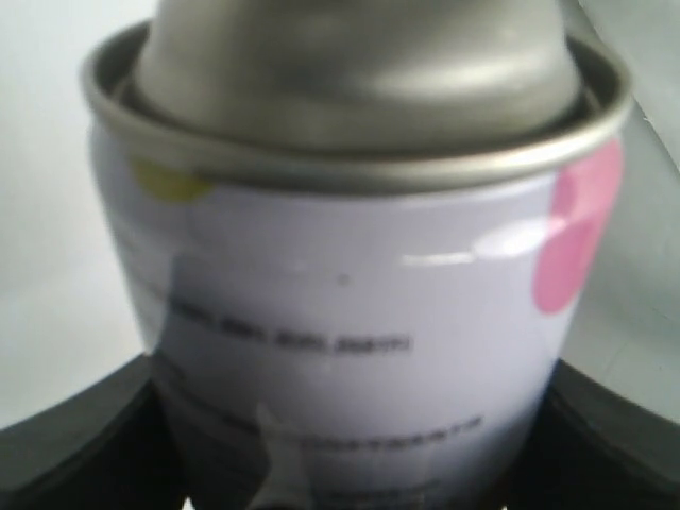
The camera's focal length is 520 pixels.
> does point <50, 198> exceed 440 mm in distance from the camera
No
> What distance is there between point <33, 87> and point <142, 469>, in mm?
Around 161 mm
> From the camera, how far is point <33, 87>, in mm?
Around 192 mm
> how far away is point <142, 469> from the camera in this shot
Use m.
Around 0.084 m
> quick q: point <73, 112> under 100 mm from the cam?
No
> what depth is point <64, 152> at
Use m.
Around 0.199 m
